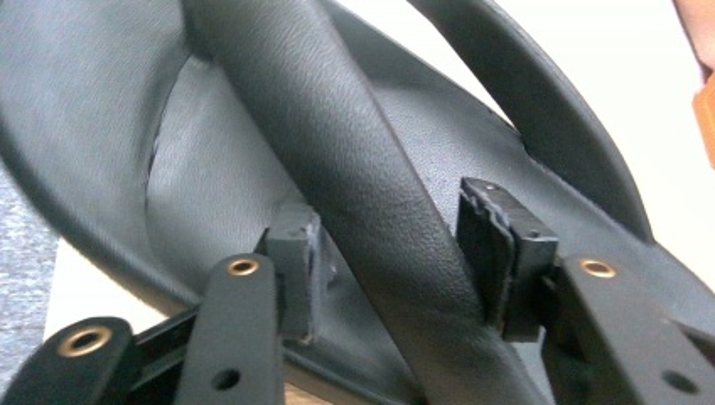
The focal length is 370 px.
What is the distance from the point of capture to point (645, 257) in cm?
15.8

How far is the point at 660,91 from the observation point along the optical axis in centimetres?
19.1

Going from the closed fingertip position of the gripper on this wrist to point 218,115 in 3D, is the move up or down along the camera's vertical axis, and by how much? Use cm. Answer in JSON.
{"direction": "up", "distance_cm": 3.2}

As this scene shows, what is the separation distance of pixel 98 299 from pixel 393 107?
0.11 meters

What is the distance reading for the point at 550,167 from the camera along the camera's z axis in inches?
6.12

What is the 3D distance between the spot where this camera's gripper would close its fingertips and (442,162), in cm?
4.1

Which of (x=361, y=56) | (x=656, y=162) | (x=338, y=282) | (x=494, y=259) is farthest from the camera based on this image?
(x=656, y=162)

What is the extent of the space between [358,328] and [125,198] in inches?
2.84

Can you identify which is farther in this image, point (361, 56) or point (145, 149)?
point (361, 56)

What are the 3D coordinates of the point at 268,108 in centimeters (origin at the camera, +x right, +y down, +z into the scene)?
(-2.0, -2.2, 8.5)

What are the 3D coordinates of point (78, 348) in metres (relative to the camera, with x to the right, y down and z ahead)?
(-0.040, 0.021, 0.053)

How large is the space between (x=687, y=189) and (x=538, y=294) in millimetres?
166

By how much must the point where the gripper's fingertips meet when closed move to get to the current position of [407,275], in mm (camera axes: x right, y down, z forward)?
(1, 10, -29)

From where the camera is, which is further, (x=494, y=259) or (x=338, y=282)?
(x=338, y=282)

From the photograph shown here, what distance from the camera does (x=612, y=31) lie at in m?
0.20

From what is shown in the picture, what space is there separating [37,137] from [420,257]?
3.81 inches

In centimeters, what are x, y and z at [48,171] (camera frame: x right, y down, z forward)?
(-7.4, -0.7, 8.7)

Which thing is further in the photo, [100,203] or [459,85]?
[459,85]

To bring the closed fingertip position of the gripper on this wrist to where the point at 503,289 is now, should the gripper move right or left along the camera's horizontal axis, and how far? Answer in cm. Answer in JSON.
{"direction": "right", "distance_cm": 2.1}

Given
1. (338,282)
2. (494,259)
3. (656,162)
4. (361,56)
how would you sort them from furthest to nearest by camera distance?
1. (656,162)
2. (361,56)
3. (338,282)
4. (494,259)

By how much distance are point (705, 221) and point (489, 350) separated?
0.17m

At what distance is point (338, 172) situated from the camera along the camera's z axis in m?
0.08

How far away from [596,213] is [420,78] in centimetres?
9.6

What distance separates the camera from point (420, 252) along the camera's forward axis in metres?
0.08

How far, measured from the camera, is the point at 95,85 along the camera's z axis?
0.319 feet

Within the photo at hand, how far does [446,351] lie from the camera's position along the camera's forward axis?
0.09m

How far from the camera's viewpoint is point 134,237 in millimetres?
93
